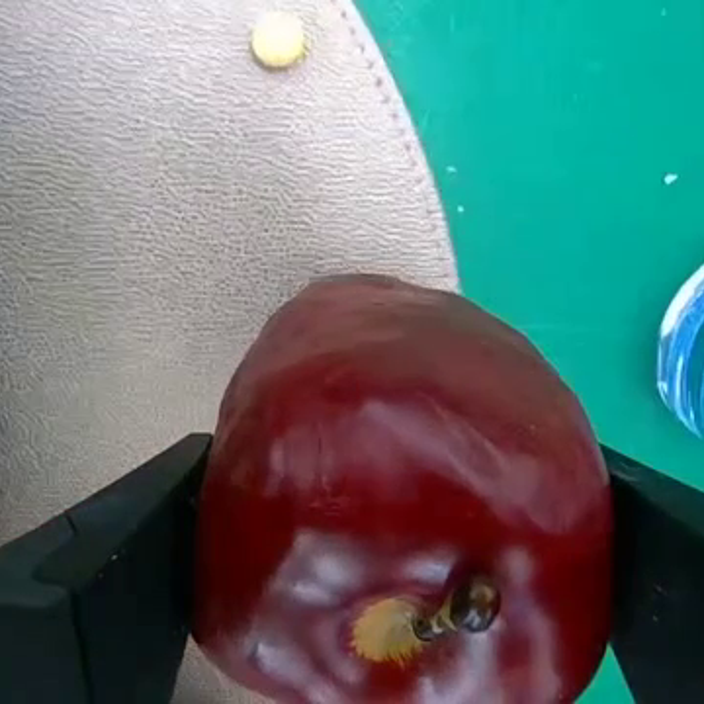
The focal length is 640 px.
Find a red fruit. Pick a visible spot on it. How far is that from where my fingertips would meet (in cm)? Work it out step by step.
Where the fingertips would meet: pixel (395, 463), depth ~ 10.9 cm
Red fruit: pixel (405, 501), depth ~ 7.3 cm
Ahead = object depth - fingertip depth = 7.3 - 10.9 = -3.6 cm
Right of the fingertips ~ -0.2 cm
Down from the fingertips ~ -0.2 cm
Distance = sqrt(ahead**2 + right**2 + down**2) = sqrt((-3.6)**2 + (-0.2)**2 + (-0.2)**2) = 3.6 cm
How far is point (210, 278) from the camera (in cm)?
14.8
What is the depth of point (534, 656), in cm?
7.5
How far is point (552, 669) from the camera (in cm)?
7.6
